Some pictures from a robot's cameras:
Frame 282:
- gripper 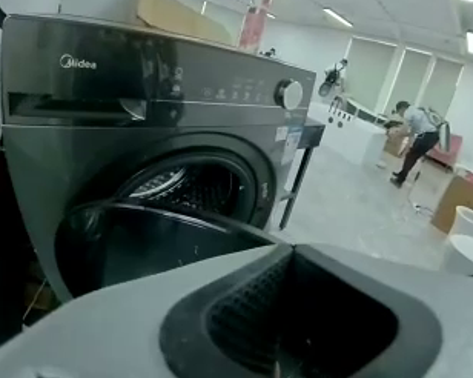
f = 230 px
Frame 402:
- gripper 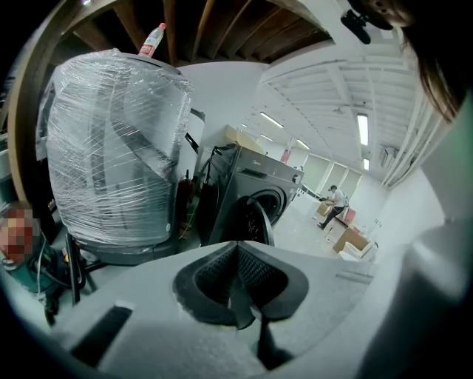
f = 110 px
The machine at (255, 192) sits 63 cm from the camera.
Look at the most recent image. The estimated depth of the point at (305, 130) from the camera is 371 cm.
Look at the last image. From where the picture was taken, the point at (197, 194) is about 129 cm away.
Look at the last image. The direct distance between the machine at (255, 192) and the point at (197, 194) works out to 88 cm.
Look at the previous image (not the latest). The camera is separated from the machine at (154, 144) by 37 cm.
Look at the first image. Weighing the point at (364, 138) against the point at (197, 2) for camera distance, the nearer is the point at (364, 138).
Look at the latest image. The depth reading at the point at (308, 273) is 5 cm.
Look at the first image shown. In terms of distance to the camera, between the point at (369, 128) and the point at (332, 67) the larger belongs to the point at (332, 67).
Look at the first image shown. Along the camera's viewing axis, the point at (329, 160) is 310 cm out.
